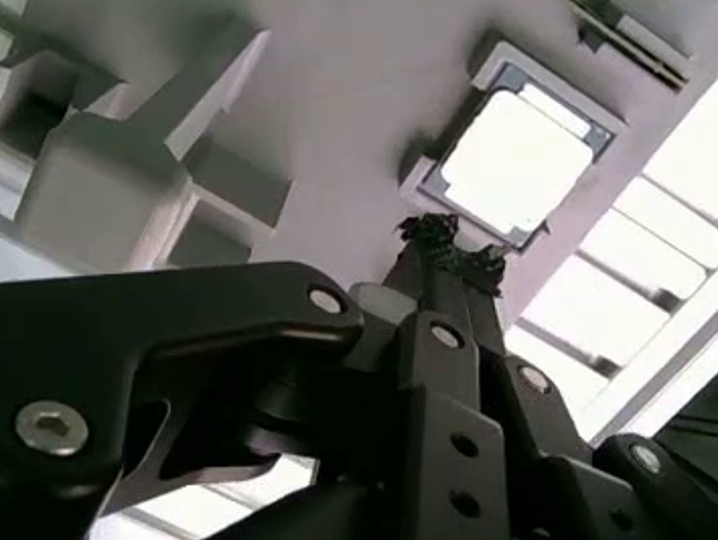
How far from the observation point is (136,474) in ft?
0.32

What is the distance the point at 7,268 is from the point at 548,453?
29.7cm

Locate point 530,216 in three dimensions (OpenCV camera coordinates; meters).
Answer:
(0.063, -0.019, 0.297)

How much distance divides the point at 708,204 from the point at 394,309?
0.22m

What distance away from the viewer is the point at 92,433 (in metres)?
0.07

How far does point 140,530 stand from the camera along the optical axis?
0.41 m

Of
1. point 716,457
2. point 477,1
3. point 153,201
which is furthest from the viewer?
point 716,457

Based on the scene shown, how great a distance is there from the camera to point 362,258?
0.33 meters

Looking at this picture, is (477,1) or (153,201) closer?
(153,201)

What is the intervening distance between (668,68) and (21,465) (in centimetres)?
24.7

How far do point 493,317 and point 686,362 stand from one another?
0.771 feet

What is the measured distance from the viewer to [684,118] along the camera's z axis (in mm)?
293

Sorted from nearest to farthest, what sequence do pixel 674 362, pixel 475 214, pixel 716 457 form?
pixel 475 214 → pixel 674 362 → pixel 716 457

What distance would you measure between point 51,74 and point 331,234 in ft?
0.38

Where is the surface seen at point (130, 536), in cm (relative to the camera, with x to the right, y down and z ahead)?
(-11.9, 14.0, 41.4)

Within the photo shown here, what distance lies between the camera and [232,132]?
30.6 cm

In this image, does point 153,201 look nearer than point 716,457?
Yes

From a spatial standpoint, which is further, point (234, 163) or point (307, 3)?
point (234, 163)

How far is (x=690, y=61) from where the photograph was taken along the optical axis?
26.4 centimetres

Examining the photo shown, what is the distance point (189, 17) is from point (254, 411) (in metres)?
0.21

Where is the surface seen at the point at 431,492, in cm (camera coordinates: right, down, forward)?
(0.7, 2.3, 8.1)

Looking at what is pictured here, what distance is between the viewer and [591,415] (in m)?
0.36

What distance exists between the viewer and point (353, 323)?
11.5cm
